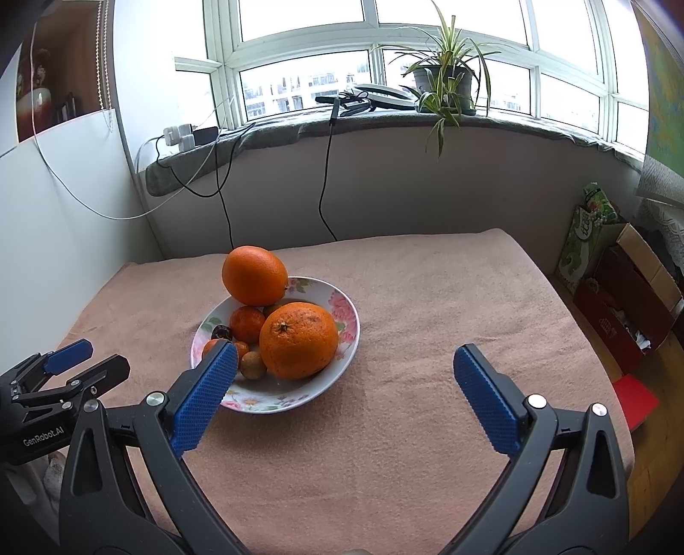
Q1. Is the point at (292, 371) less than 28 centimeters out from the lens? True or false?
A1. True.

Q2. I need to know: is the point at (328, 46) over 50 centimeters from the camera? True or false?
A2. True.

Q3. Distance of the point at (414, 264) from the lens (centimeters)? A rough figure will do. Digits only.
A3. 36

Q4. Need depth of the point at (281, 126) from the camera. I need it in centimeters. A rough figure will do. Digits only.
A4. 46

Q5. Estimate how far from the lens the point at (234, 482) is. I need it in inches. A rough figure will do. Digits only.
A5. 6

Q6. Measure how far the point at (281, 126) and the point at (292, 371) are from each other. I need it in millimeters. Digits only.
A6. 454

